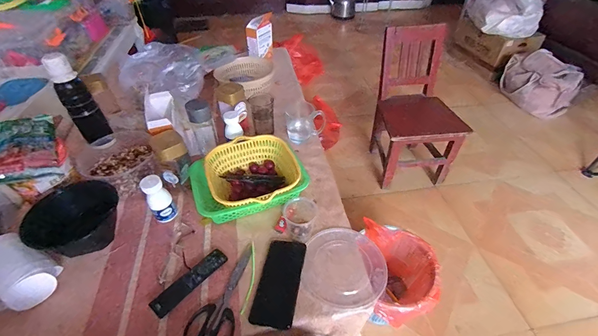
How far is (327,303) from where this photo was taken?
0.536 meters

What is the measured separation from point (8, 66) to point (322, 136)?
1.143 meters

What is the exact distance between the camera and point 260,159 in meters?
0.762

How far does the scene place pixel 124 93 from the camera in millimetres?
989

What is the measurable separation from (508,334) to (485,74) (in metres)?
1.657

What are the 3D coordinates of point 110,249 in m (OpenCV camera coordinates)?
(-0.385, 0.167, 0.608)

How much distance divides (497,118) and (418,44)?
3.068 feet

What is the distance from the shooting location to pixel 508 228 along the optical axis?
3.802 feet

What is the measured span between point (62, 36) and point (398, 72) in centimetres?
124.8

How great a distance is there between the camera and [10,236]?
55.3 cm

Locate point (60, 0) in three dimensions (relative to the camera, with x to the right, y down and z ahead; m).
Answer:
(-0.914, -0.640, 1.139)

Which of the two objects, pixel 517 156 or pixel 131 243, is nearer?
pixel 131 243

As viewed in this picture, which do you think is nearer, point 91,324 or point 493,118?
point 91,324

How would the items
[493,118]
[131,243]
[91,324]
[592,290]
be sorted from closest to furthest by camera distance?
[91,324], [131,243], [592,290], [493,118]

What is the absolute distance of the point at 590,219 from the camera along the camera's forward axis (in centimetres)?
124.6

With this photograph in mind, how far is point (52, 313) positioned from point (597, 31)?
2460 millimetres

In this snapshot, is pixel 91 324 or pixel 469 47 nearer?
pixel 91 324

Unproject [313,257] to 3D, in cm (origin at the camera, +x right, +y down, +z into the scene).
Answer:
(3.0, 17.9, 59.8)

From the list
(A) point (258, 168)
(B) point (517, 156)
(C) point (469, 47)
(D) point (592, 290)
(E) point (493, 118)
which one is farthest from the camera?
(C) point (469, 47)

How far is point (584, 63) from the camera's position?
1.655 m

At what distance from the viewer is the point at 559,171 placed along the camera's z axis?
1.388m

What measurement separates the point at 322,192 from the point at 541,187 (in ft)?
4.016

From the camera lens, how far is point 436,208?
4.170 feet
